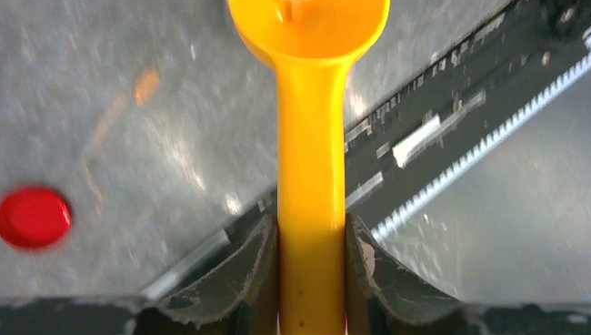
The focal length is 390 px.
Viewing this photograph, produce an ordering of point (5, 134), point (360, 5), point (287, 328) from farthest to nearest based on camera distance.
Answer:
1. point (5, 134)
2. point (360, 5)
3. point (287, 328)

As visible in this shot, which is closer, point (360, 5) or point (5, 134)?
point (360, 5)

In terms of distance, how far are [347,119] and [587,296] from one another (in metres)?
0.476

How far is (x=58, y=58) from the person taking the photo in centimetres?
37.6

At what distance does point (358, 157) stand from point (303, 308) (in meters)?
0.339

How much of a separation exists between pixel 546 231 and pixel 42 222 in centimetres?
61.3

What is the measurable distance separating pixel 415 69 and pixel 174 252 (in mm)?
337

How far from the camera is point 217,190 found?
1.406ft

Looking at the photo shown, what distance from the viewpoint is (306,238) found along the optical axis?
0.411 feet

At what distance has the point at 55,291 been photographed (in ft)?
1.372

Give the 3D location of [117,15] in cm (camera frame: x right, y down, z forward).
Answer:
(-16.6, -14.2, 37.7)

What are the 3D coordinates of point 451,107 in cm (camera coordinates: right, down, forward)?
(18.7, -7.1, 45.9)

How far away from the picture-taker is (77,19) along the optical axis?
37.2cm

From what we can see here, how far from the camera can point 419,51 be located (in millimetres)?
440

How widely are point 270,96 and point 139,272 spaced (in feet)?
0.771

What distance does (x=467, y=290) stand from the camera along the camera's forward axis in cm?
51.7

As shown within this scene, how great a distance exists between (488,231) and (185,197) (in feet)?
1.263

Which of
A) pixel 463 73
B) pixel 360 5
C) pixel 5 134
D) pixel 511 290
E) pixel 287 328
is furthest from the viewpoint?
pixel 511 290

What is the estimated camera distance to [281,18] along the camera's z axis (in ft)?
0.480

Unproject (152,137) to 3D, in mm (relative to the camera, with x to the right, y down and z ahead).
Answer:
(-144, -30, 406)

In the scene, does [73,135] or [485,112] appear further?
[485,112]

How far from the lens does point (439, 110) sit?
0.458m

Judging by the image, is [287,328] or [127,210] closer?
[287,328]
